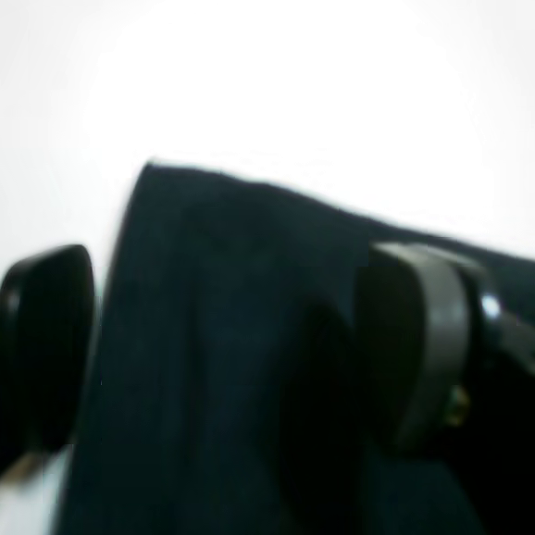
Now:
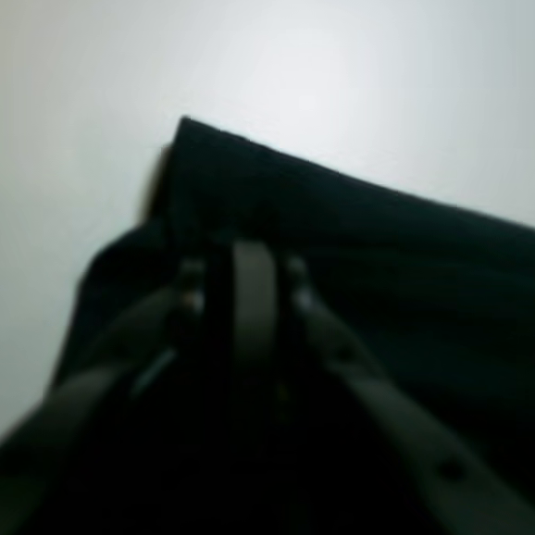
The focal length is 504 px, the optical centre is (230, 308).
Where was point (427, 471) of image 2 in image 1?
on the gripper
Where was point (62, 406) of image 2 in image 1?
on the gripper
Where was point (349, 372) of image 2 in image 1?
on the gripper
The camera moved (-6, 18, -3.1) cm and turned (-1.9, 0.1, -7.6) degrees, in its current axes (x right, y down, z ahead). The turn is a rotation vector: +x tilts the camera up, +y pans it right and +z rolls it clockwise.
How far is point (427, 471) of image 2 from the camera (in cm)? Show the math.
Match in image 1: it moves with the camera, so can't triangulate
Depth by eye: about 6.3 cm
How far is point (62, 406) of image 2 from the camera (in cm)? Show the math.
Match in image 1: it moves with the camera, so can't triangulate
Depth by eye: about 7.3 cm
